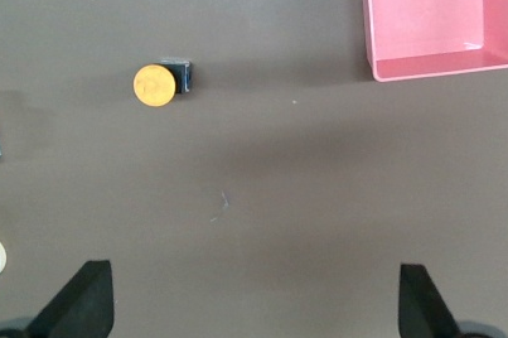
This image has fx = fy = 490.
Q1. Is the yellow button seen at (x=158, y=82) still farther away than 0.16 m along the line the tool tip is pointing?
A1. yes

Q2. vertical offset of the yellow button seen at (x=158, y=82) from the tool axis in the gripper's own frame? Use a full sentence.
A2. In the gripper's frame, the yellow button seen at (x=158, y=82) sits relative to its pointing line, up or down, at 0.041 m up.

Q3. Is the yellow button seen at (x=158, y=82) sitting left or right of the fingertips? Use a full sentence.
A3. The yellow button seen at (x=158, y=82) lies to the gripper's left.

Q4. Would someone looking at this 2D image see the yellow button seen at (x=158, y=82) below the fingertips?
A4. No.

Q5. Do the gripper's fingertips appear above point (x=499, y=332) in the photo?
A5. Yes.

